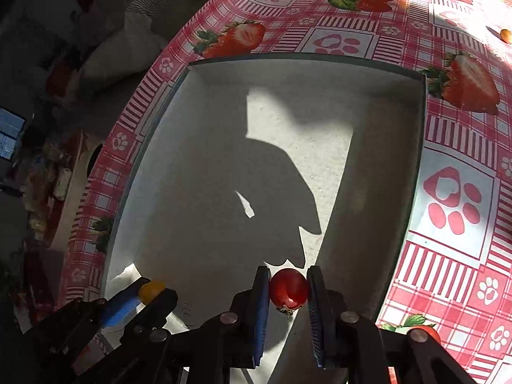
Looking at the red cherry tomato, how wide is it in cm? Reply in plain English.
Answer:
The real width of the red cherry tomato is roughly 2.1 cm.
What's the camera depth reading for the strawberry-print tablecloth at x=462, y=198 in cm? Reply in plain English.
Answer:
As far as I can tell, the strawberry-print tablecloth is 12.3 cm from the camera.
